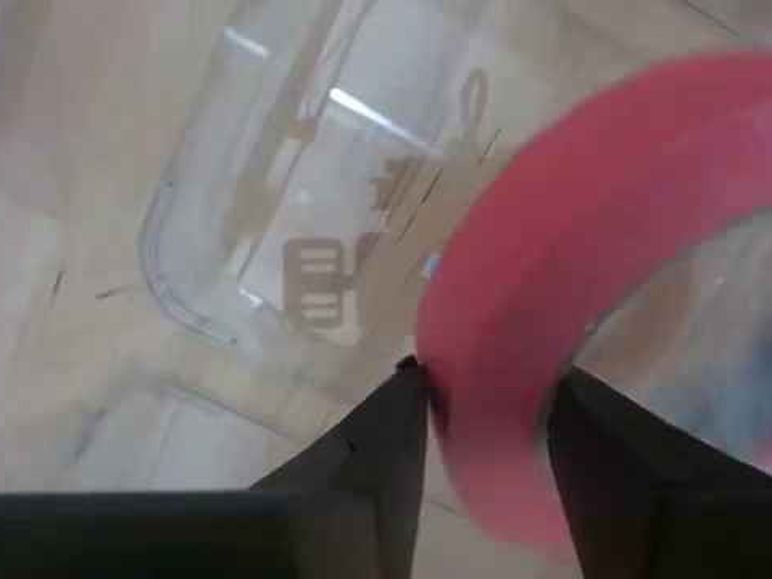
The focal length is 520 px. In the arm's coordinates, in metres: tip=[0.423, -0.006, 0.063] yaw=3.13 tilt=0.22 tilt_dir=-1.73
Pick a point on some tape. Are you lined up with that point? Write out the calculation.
Tape: pixel (730, 134)
Where the gripper would land: (490, 382)
Offset right in the picture ≈ 0.031 m
Offset up in the picture ≈ 0.047 m
Picture right, in the arm's axes = (cos(yaw), sin(yaw)) = (cos(3.13), sin(3.13)) = (-1.000, 0.012)
Picture up, in the arm's axes = (-sin(yaw), cos(yaw)) = (-0.012, -1.000)
Move = offset right × picture right + offset up × picture up = 0.031 × (-1.000, 0.012) + 0.047 × (-0.012, -1.000) = (-0.032, -0.047) m
New position = tip + move = (0.423, -0.006) + (-0.032, -0.047) = (0.391, -0.053) m
Distance to move = √((-0.032)² + (-0.047)²) = 0.057 m
Lined up (within 0.02 m)? 0.057 ≥ 0.02, so no
